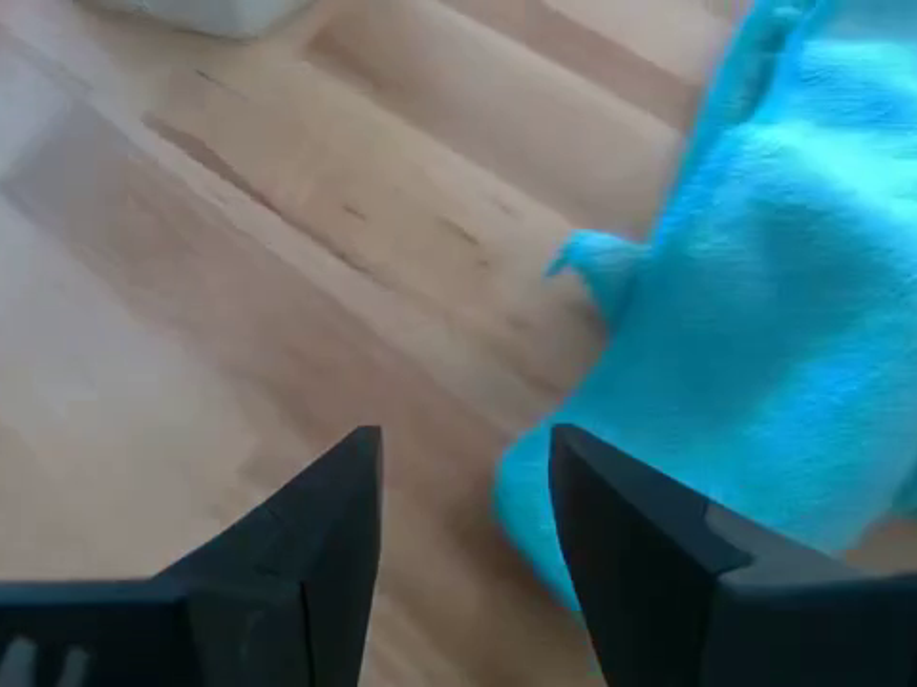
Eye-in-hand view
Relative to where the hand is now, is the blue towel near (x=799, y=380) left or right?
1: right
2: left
1
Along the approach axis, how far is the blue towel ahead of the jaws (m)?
0.018 m
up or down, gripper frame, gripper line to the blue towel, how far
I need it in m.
0.006 m up
